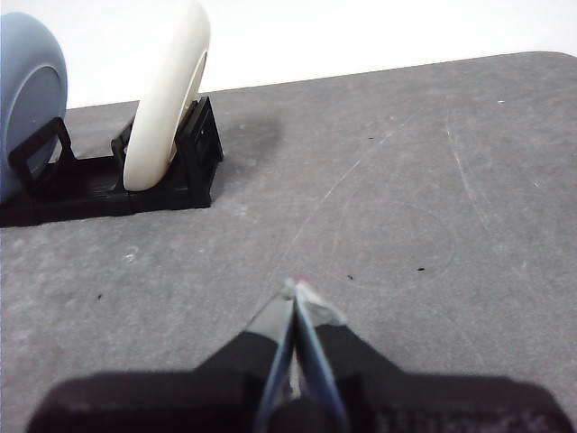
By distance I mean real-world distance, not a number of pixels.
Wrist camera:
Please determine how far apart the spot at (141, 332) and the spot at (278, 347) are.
Around 22.5 cm, point to point.
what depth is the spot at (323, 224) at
Around 36.4 cm.
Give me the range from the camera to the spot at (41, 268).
Looks like 35.7 cm.
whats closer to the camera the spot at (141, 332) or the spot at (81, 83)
The closer one is the spot at (141, 332).
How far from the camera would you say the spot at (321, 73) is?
Around 73.2 cm.
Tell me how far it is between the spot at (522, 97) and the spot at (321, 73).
~33.2 cm
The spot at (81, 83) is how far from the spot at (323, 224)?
~60.5 cm
